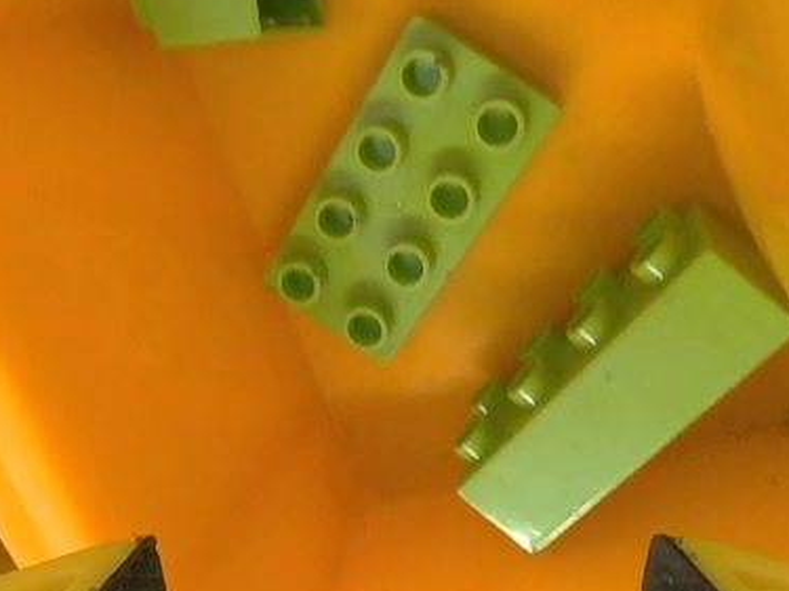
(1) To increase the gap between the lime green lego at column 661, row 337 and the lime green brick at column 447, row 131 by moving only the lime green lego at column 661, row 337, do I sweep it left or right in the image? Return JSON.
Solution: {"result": "right"}
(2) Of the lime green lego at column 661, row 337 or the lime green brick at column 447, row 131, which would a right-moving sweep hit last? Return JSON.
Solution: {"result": "the lime green lego"}
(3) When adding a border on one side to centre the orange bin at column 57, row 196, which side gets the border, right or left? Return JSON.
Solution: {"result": "left"}
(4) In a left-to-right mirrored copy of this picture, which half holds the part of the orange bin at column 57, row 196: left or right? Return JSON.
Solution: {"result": "right"}
